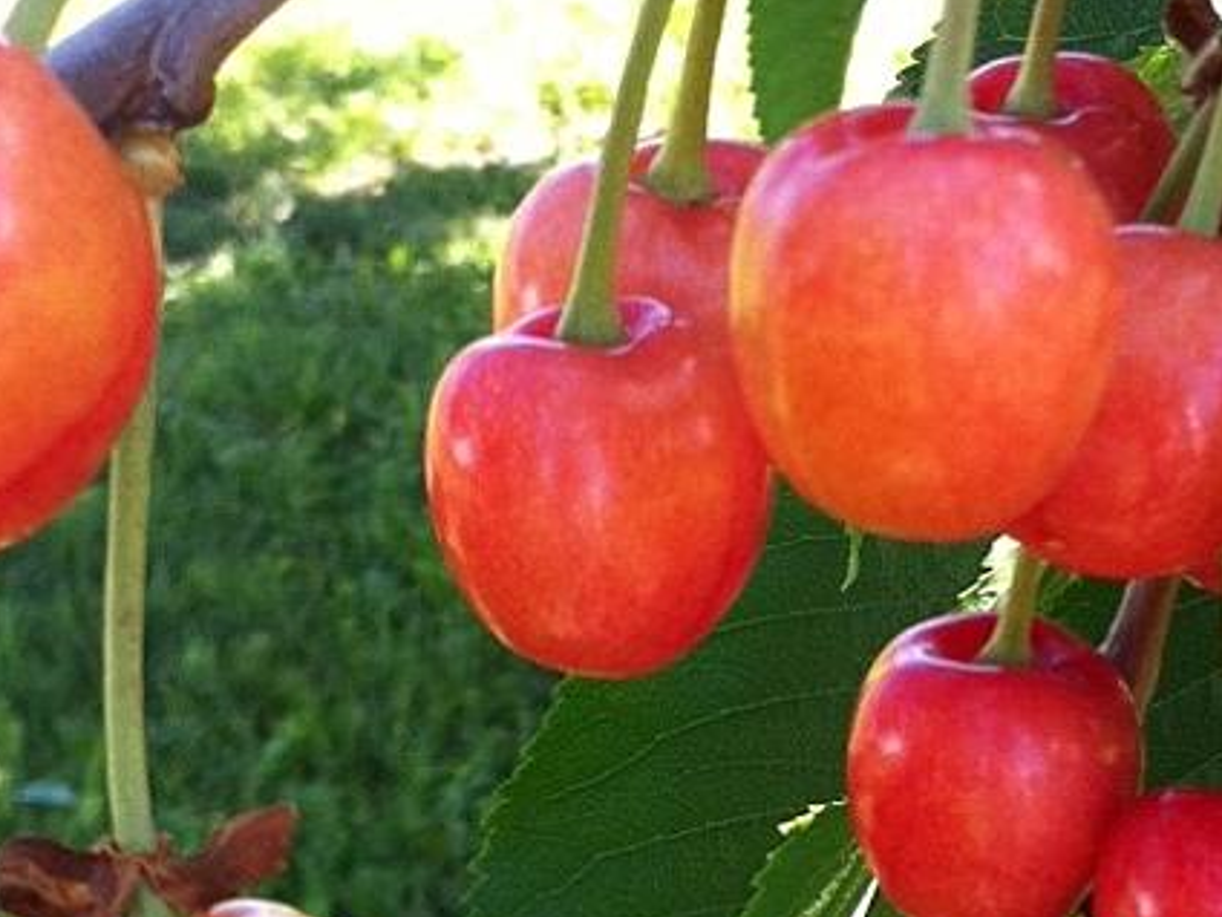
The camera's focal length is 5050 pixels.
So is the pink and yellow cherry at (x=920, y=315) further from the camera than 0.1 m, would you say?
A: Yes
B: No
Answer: A
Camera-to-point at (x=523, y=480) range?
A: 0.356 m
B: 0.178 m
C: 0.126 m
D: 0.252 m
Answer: D
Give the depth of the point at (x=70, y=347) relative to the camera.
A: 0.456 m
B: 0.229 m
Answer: B
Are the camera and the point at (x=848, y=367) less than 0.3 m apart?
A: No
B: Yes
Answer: B
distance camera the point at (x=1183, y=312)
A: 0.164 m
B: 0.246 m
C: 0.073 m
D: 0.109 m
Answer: B
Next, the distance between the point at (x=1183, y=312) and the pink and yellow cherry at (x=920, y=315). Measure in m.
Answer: 0.022 m.
